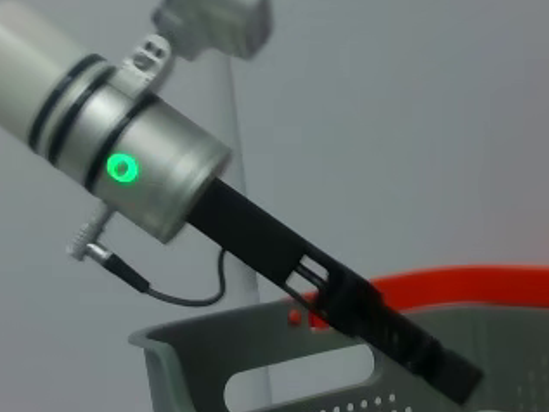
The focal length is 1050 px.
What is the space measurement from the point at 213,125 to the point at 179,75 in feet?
0.19

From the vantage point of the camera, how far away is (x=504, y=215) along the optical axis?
72.3 centimetres

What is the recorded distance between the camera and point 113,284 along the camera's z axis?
3.051 feet

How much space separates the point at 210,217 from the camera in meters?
0.51

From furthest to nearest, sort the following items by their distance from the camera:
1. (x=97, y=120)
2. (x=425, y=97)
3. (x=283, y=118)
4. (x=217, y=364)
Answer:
(x=283, y=118) → (x=425, y=97) → (x=217, y=364) → (x=97, y=120)

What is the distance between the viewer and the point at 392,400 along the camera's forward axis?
680mm

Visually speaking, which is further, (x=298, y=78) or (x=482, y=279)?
(x=298, y=78)

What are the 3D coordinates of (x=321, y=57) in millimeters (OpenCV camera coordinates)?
(38, -121, 855)

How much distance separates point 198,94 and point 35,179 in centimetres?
16.8

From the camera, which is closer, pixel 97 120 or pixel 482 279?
pixel 97 120

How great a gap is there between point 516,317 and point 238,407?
0.40 m

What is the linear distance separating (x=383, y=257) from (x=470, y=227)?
3.89 inches

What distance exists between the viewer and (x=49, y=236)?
0.90 m

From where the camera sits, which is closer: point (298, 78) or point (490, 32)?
point (490, 32)

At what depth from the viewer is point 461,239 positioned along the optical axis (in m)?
0.76

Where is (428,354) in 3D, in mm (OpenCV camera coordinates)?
(77, 75, 539)

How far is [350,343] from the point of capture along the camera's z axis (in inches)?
26.28

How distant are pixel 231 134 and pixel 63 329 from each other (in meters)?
0.23

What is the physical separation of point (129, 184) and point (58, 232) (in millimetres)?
419

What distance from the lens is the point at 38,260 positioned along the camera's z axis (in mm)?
900

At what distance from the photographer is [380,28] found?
2.609ft

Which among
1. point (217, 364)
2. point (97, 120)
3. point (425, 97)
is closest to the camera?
point (97, 120)

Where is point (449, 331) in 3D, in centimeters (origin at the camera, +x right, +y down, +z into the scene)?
(11.2, 8.1, 68.8)
